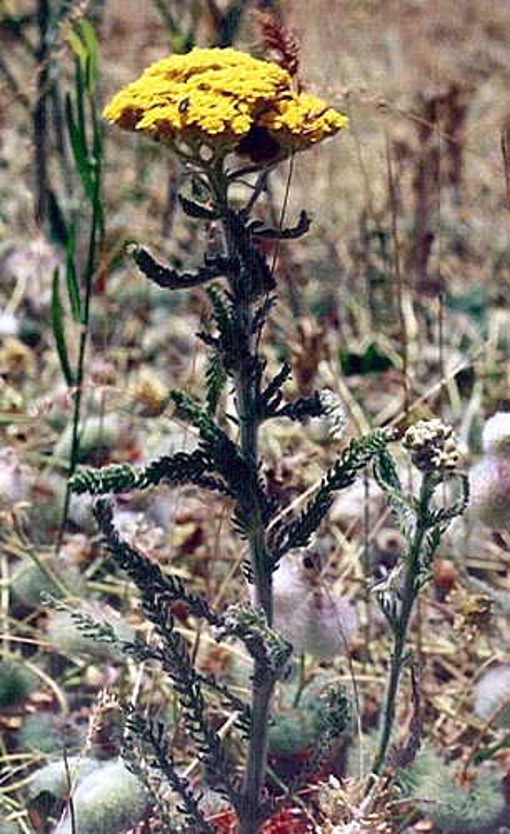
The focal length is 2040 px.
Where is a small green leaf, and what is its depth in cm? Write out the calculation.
Location: (60, 331)
Endpoints: (55, 269), (70, 387)
Size in pixels = sqrt((70 - 55)^2 + (387 - 269)^2) = 119 px
True size: about 4.3 cm
Distance from the camera = focal length * true size / size in pixels = 2040 * 4.3 / 119 = 73.7 cm
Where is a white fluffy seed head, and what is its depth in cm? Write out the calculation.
Location: (310, 612)
Endpoints: (277, 571), (344, 653)
Size in pixels = sqrt((344 - 277)^2 + (653 - 571)^2) = 106 px
True size: about 3.4 cm
Distance from the camera = focal length * true size / size in pixels = 2040 * 3.4 / 106 = 65.4 cm
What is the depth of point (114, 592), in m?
0.76
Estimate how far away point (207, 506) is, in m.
0.79
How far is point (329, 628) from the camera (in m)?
0.65
